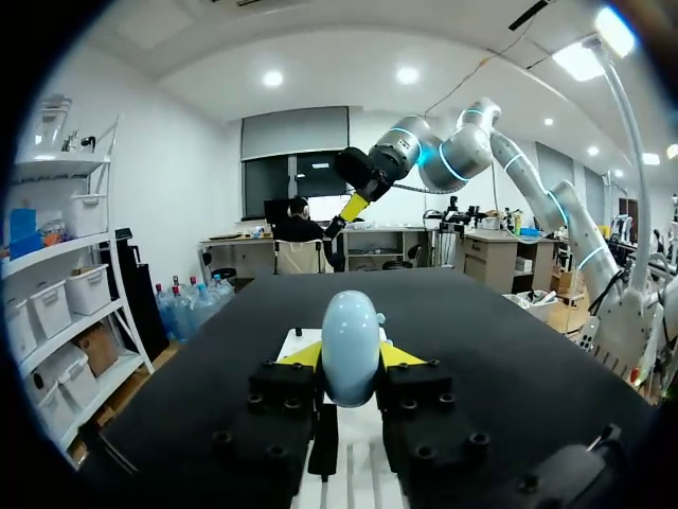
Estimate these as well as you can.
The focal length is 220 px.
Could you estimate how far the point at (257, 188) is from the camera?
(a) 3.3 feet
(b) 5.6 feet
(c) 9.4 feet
c
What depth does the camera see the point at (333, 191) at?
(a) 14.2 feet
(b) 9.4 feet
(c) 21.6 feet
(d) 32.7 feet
b
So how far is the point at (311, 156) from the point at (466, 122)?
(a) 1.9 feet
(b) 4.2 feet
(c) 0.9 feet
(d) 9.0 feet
d
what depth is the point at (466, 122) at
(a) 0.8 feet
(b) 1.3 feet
b
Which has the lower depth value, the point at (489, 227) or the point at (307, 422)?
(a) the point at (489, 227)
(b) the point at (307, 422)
b
